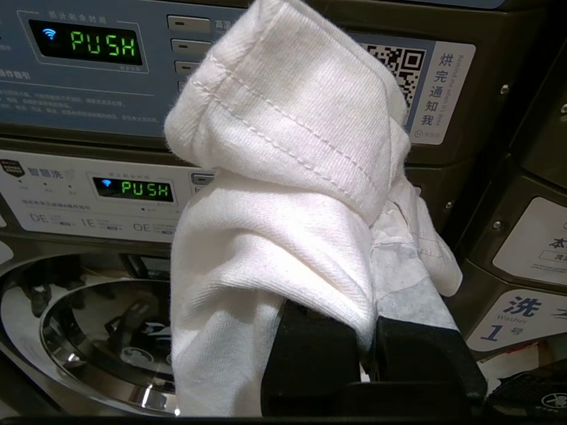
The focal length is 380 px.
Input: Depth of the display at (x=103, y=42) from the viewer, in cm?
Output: Depth: 27.0 cm.
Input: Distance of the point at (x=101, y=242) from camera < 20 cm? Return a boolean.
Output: False
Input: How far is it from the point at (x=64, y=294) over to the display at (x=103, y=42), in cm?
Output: I get 38.5 cm.
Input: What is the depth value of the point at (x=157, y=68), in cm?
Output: Close to 27.6 cm.
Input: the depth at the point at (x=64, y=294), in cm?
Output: About 53.4 cm.
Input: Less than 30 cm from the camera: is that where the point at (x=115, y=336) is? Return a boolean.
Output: False
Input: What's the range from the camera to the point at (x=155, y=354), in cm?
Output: The depth is 64.6 cm.
